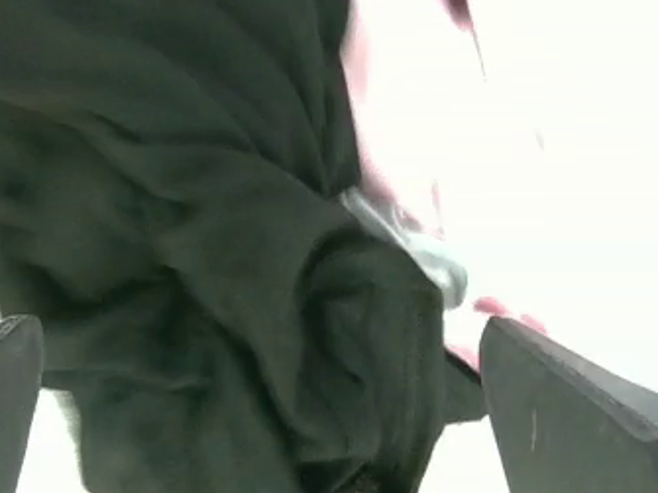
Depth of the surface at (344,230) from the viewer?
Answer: Roughly 24.6cm.
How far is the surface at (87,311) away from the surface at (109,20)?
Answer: Roughly 9.5cm.
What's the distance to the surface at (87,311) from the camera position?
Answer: Roughly 24.9cm.
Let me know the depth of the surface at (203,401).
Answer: Roughly 25.8cm.
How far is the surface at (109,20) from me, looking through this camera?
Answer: Roughly 24.1cm.
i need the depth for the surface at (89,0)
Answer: Roughly 24.0cm.
